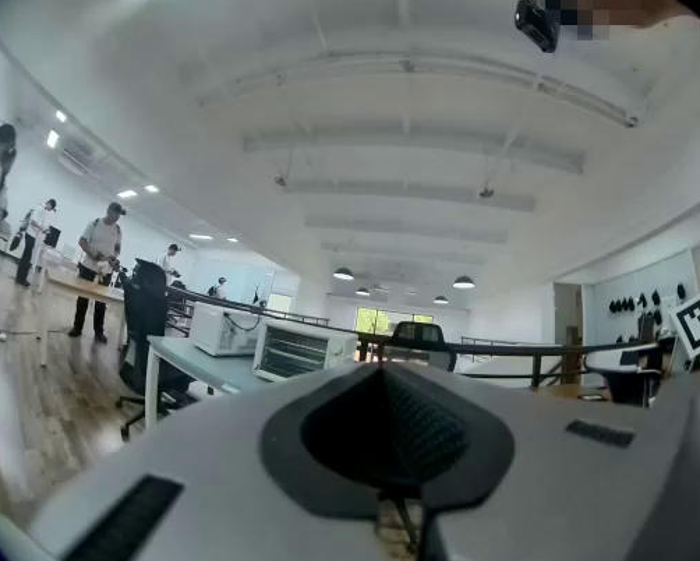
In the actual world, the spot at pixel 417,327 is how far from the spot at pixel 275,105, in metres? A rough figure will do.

about 3.17 m

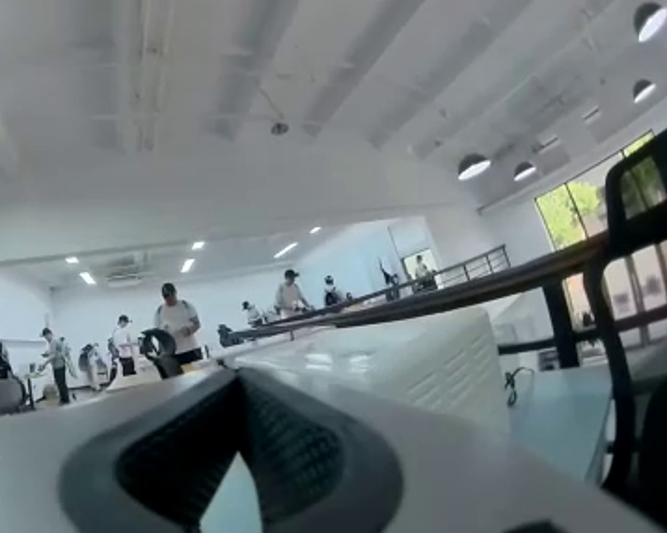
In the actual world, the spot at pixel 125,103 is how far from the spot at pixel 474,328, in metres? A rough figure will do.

about 3.10 m

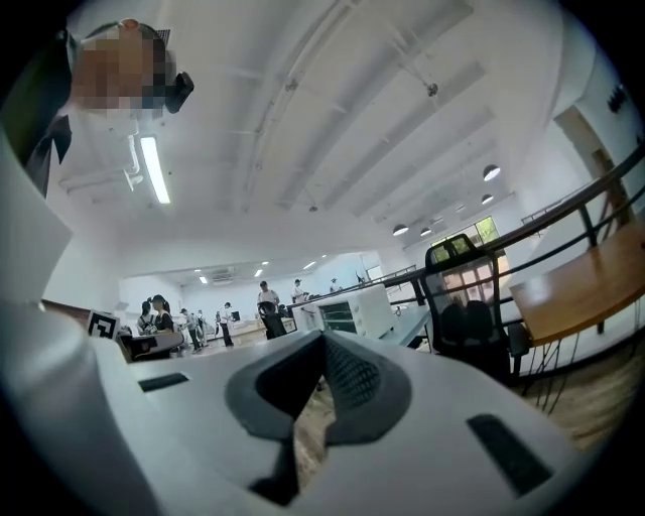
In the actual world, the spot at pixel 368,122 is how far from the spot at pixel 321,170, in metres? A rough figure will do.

about 1.42 m

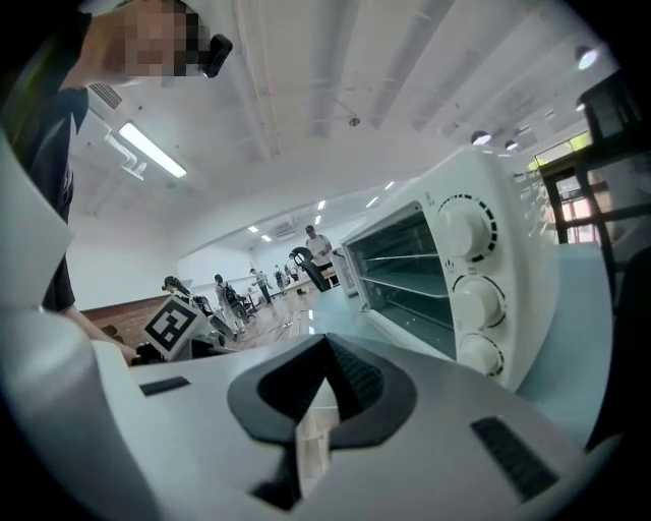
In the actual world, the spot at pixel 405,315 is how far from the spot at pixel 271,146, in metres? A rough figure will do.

about 3.34 m

